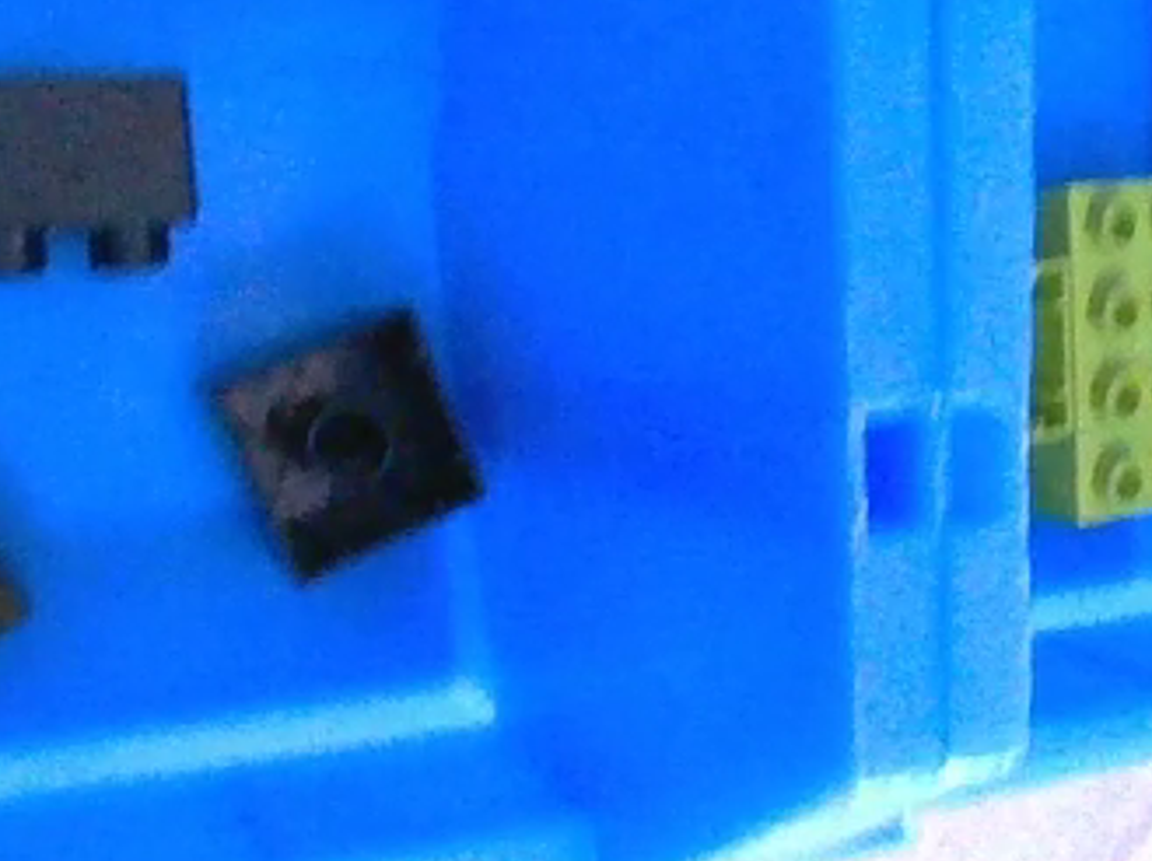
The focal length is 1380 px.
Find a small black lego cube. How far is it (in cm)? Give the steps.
Pixel: (355, 456)
Opposite edges: (252, 487), (446, 407)
Apparent span = √((446 - 252)² + (487 - 407)²) = 210 px
Physical span ≈ 3.0 cm
Distance = focal length × physical span / apparent span = 1380 × 3.0 / 210 = 19.7 cm
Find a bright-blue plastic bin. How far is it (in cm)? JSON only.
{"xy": [642, 8], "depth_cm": 15.2}
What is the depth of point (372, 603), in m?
0.225
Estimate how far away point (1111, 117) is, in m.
0.273
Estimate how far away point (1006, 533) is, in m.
0.136
